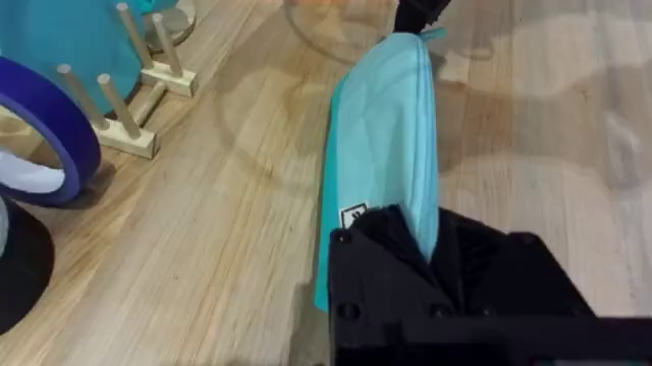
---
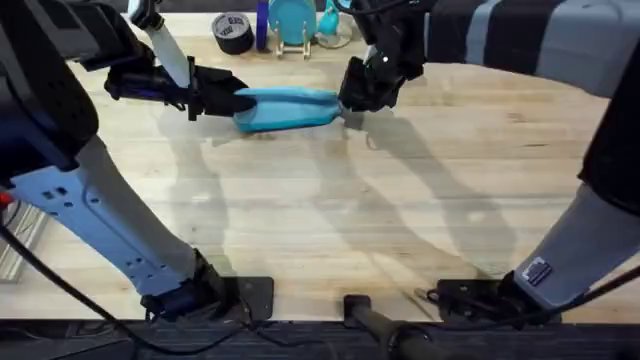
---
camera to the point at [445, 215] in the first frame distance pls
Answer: 177 mm.
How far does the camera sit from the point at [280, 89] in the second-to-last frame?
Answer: 334 mm.
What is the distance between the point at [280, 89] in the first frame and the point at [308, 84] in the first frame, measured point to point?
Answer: 26 mm.
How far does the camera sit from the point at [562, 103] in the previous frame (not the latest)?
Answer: 365 mm.
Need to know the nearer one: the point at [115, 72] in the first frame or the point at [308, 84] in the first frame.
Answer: The point at [115, 72] in the first frame.
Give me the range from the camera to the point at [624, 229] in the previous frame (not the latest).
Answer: 301 mm.
